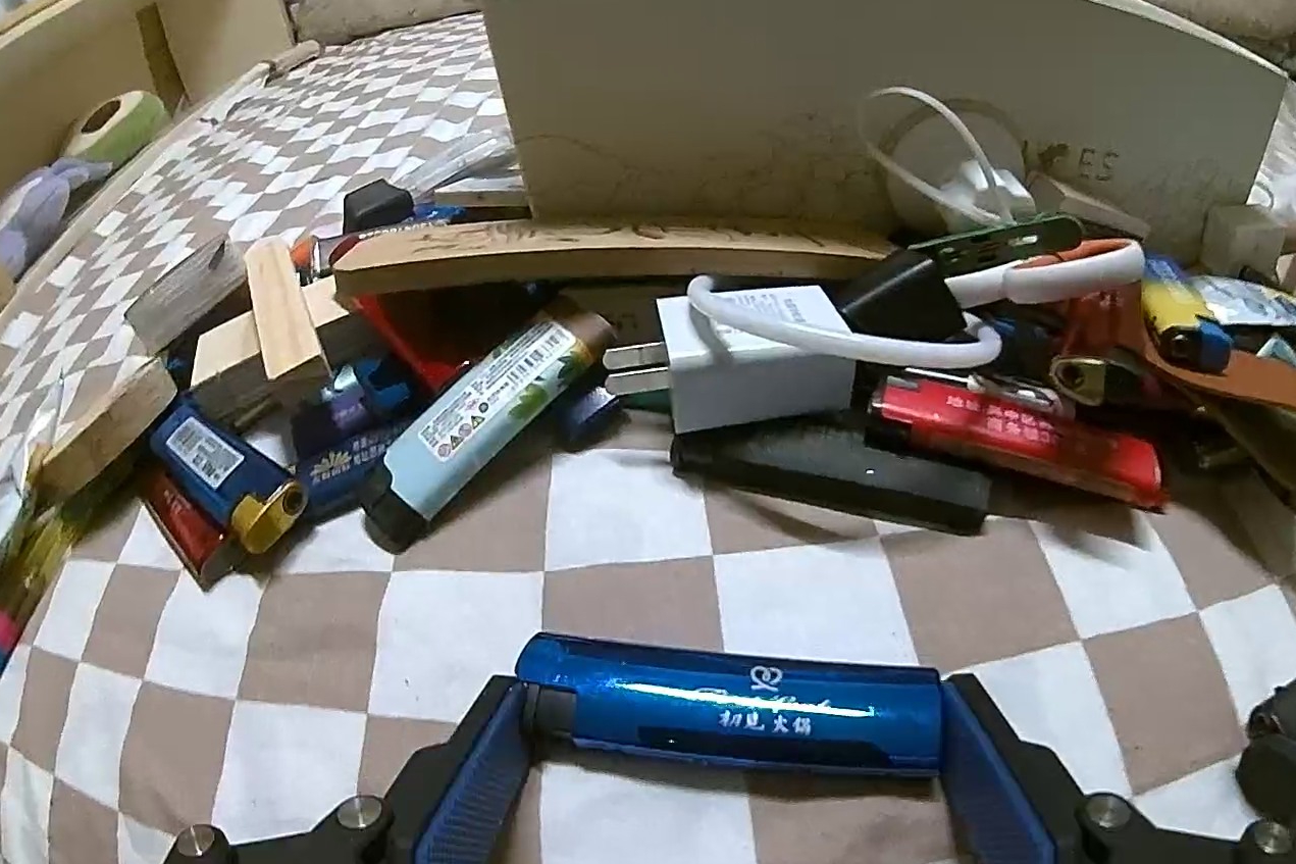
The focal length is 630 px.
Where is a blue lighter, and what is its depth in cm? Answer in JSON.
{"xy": [734, 719], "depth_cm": 10.4}
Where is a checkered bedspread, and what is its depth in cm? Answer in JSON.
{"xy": [816, 576], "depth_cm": 13.5}
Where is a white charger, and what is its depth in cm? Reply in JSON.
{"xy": [765, 357], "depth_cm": 13.7}
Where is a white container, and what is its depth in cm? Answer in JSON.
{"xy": [733, 75], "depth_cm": 14.5}
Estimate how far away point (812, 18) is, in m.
0.131
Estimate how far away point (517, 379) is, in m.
0.147
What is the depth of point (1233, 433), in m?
0.130
